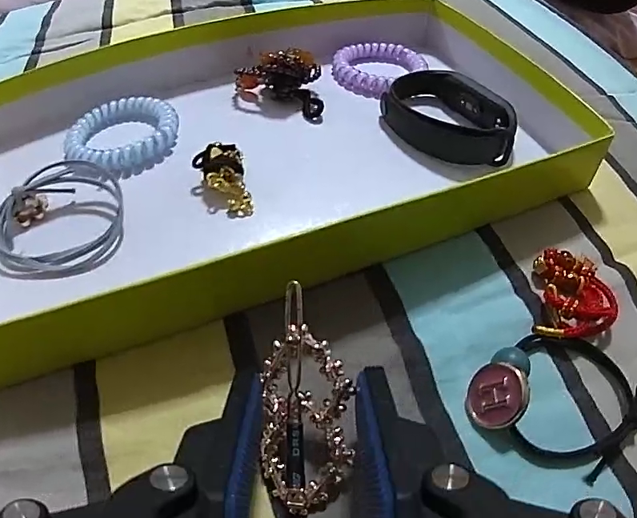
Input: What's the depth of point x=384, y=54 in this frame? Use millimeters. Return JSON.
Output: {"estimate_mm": 268}
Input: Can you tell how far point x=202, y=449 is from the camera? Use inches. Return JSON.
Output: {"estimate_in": 3.5}
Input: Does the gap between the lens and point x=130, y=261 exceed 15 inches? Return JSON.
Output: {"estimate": false}
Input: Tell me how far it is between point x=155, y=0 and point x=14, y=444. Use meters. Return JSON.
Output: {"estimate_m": 0.318}
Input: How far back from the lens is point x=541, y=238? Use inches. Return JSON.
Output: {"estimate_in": 7.5}
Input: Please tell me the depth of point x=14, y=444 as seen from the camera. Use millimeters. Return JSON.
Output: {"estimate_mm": 122}
